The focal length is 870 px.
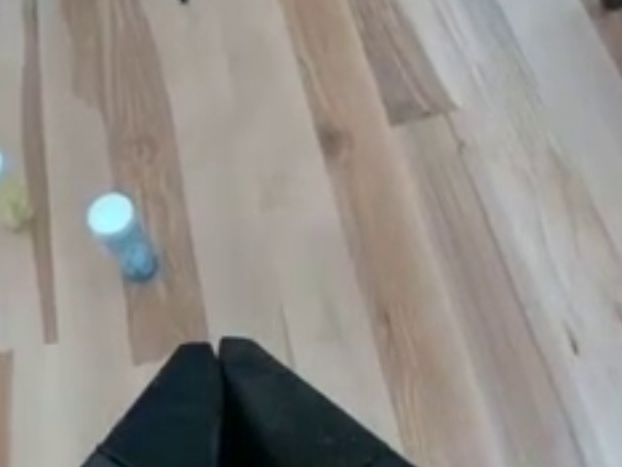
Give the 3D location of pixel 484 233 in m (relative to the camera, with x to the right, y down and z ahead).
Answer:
(0.092, 0.000, 0.513)

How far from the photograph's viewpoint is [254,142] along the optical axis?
0.567m

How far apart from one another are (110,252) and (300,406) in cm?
42.2

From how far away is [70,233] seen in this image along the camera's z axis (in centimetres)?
55.0

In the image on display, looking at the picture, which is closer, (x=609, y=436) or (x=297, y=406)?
(x=297, y=406)

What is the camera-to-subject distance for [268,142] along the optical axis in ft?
1.854

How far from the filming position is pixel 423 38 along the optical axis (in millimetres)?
590

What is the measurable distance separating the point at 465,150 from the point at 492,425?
0.549ft

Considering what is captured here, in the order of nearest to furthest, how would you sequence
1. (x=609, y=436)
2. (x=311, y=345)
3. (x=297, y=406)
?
(x=297, y=406)
(x=609, y=436)
(x=311, y=345)

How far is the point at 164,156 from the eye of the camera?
572 millimetres

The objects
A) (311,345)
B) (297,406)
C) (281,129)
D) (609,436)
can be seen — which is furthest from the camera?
(281,129)

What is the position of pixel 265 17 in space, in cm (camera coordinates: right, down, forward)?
(-3.4, -15.2, 62.2)

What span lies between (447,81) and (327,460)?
1.687 feet

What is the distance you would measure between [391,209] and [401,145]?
0.150ft

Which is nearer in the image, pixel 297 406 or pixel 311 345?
pixel 297 406

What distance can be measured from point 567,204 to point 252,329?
186 mm

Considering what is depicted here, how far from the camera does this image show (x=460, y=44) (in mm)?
584

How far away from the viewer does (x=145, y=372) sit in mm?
493

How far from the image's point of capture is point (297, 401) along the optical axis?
8.8cm

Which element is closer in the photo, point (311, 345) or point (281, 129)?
point (311, 345)

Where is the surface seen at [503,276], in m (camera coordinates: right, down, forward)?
(0.099, 0.023, 0.497)

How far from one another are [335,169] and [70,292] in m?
0.180

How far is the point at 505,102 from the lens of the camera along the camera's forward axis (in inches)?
21.92
